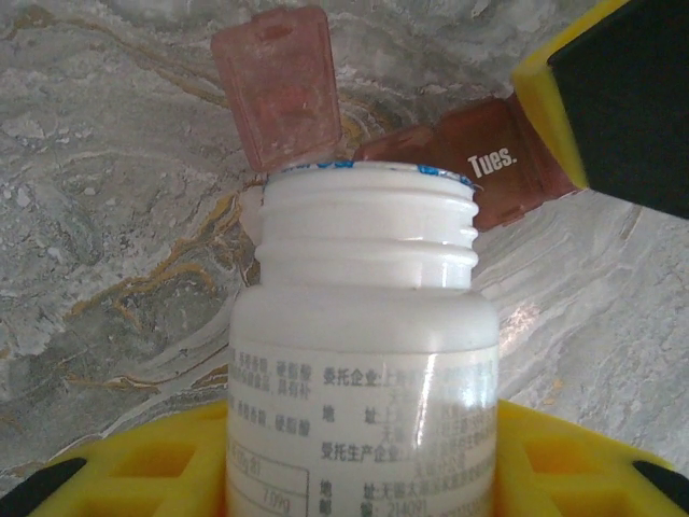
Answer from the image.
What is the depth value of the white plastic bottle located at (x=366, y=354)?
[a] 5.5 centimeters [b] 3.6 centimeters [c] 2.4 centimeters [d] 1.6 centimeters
a
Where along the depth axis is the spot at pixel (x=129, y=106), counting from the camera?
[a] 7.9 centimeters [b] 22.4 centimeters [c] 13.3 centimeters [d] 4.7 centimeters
c
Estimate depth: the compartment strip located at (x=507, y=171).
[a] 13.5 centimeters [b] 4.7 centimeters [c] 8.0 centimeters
a
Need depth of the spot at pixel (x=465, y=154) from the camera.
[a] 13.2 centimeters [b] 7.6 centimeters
a
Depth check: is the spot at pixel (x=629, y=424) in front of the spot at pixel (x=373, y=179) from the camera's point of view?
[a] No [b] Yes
a
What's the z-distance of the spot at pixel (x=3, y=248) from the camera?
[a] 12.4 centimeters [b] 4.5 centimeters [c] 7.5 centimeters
a
